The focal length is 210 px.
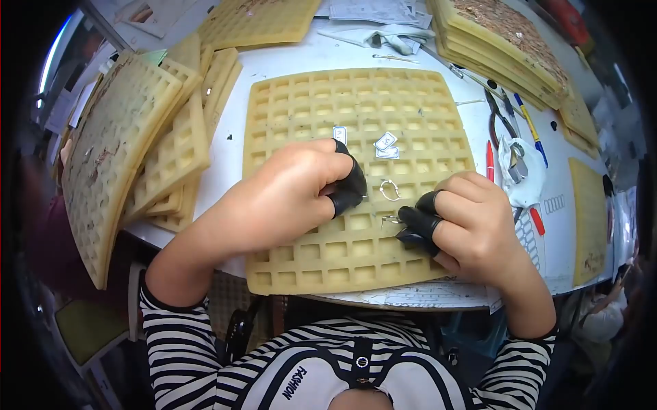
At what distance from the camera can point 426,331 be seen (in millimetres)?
457

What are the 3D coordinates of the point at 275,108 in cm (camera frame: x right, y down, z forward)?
(-6.6, -11.4, 22.1)

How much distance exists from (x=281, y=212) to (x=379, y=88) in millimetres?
196

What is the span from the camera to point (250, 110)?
22.4cm

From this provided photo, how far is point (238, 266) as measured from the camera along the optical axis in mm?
212

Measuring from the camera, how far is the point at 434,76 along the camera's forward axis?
22.1 centimetres

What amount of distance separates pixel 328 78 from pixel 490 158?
0.758ft

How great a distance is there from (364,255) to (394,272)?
3.4 cm

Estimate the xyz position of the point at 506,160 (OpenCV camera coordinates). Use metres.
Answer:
(0.240, -0.062, 0.209)

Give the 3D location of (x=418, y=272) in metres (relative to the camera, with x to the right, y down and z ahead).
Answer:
(0.084, 0.065, 0.185)

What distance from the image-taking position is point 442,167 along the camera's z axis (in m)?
0.21

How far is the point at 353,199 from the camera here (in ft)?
0.59

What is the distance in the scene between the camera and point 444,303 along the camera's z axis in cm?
19.4

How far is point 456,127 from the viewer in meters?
0.21

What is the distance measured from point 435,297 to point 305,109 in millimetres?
256

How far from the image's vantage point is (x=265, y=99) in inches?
8.83
